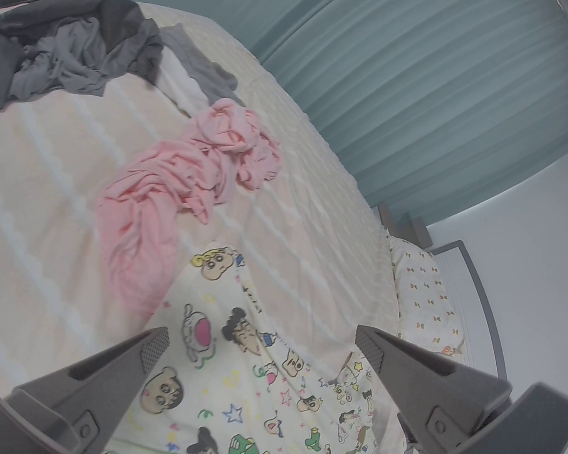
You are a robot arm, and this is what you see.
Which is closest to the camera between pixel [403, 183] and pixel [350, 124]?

pixel [350, 124]

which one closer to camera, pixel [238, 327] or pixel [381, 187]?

pixel [238, 327]

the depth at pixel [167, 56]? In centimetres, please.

about 25.1 cm

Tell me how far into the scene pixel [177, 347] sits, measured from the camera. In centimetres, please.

about 16.6 cm

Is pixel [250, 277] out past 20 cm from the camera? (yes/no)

yes

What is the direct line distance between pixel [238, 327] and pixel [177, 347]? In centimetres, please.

about 8.0 cm

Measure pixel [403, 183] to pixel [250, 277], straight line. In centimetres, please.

about 148.5 cm

